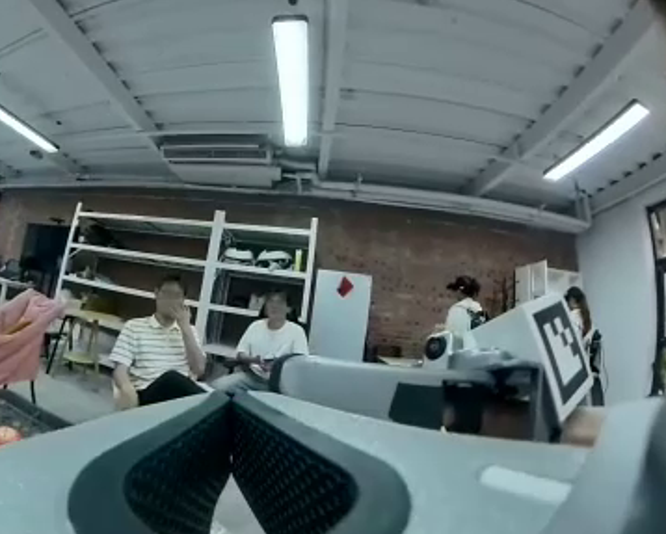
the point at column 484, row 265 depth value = 3.9 m
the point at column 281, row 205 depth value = 3.6 m
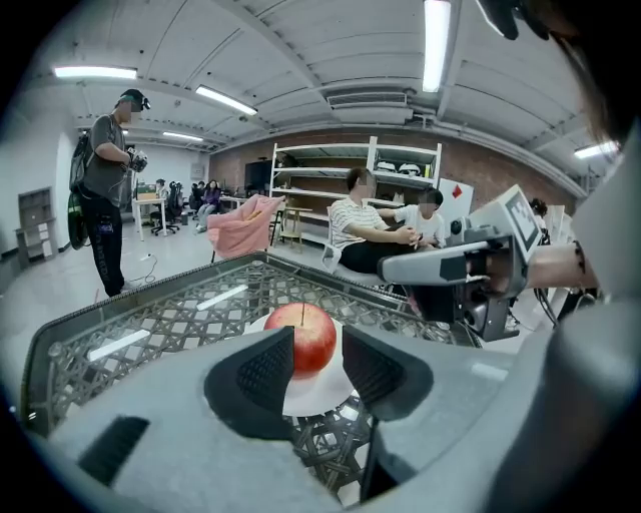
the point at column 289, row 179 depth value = 3.3 m
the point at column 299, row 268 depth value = 0.4 m
